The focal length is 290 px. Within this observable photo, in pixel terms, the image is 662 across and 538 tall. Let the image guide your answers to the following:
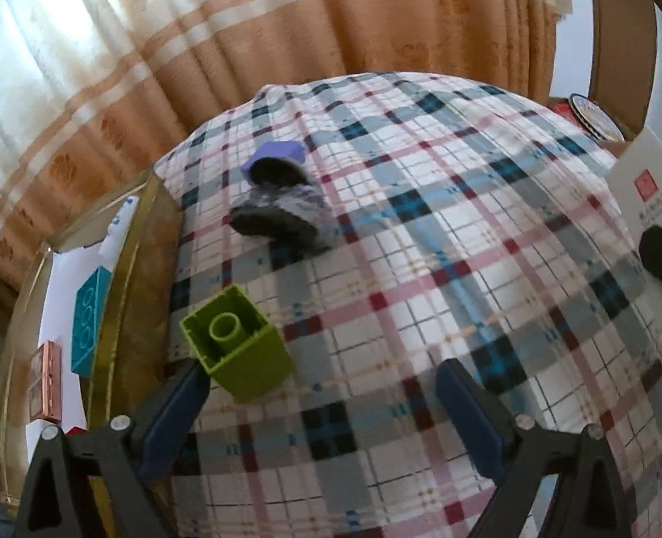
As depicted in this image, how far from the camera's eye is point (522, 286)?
0.409 feet

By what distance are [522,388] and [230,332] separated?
13.1 cm

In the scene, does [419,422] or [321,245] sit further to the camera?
[321,245]

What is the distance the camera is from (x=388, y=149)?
0.21 metres

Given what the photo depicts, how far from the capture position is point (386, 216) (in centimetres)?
17.3

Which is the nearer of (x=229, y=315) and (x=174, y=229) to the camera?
(x=229, y=315)

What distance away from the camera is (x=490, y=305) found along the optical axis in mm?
125

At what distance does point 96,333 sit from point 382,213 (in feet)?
0.58

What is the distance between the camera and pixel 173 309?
17.5 centimetres

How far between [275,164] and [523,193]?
16.0 centimetres

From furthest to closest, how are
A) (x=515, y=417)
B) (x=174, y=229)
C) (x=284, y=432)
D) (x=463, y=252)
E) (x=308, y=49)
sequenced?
(x=308, y=49)
(x=174, y=229)
(x=463, y=252)
(x=284, y=432)
(x=515, y=417)

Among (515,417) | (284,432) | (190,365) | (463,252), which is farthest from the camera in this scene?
(463,252)

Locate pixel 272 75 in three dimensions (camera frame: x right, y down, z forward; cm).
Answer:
(-10.0, -34.6, 42.5)

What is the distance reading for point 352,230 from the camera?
173mm

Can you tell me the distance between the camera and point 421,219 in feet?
0.54

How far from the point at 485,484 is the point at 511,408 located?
0.04 metres

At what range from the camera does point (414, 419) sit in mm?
107

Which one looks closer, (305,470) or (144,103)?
(305,470)

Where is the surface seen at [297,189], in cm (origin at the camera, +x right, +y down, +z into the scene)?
(-1.9, -4.6, 16.1)

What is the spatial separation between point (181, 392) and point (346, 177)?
6.81 inches

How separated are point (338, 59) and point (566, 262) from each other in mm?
476

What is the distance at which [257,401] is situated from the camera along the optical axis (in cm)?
12.8

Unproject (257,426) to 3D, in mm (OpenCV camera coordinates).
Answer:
(-35, 76, 121)
